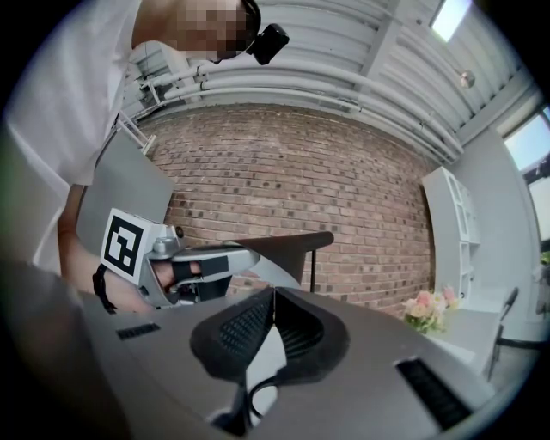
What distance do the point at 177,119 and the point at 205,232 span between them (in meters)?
1.428

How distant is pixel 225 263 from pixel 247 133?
1.106 meters

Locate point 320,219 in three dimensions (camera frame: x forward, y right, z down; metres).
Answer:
(0.768, 0.273, 0.008)

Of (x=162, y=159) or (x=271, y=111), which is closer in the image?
(x=162, y=159)

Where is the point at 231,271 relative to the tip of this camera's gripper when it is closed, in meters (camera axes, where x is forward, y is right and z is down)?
(0.037, -0.046, 0.010)

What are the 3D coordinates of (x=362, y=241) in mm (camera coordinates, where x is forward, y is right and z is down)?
(743, 555, 148)

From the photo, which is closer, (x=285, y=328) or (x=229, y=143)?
(x=285, y=328)

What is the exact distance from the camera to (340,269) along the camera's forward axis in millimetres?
692

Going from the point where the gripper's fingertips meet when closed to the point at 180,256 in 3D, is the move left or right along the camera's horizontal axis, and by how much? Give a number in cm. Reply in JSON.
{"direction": "left", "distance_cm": 9.2}

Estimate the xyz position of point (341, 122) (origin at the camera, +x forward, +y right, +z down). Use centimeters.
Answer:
(107.2, 67.0, -98.3)

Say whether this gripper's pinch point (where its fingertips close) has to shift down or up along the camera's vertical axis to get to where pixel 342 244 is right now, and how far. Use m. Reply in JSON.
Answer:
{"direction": "down", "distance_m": 0.107}

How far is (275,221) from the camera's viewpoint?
0.752 metres

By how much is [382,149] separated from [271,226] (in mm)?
1360

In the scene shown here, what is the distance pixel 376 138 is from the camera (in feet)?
3.455

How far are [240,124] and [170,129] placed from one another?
81.1 cm

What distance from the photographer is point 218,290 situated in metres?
0.175

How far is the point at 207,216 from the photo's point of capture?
740mm

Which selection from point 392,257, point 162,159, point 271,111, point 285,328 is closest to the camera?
point 285,328

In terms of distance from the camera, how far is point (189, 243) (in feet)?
2.268

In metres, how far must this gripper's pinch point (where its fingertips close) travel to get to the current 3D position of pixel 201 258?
0.075

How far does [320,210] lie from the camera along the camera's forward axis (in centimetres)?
78.5

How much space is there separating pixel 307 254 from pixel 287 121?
1.117m

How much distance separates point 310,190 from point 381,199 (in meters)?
0.584

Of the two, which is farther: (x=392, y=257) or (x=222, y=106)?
(x=222, y=106)

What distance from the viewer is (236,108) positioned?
1.052m

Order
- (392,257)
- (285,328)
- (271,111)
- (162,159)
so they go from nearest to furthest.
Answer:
(285,328), (392,257), (162,159), (271,111)

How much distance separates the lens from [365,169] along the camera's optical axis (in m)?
0.905
